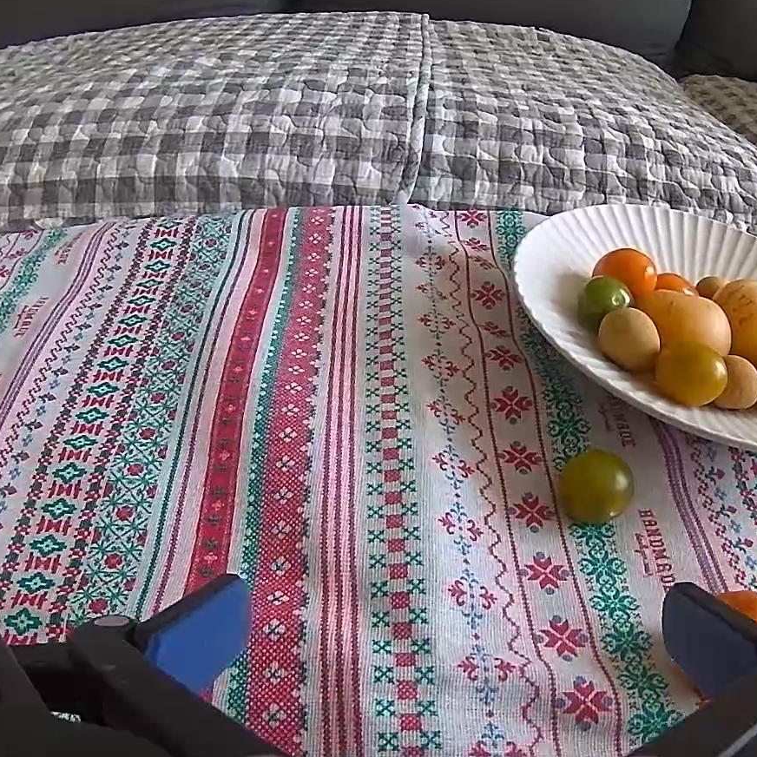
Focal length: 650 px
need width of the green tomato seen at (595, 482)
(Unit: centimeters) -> 3.0
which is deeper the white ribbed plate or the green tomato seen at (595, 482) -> white ribbed plate
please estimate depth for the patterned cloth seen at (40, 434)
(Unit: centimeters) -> 24.5
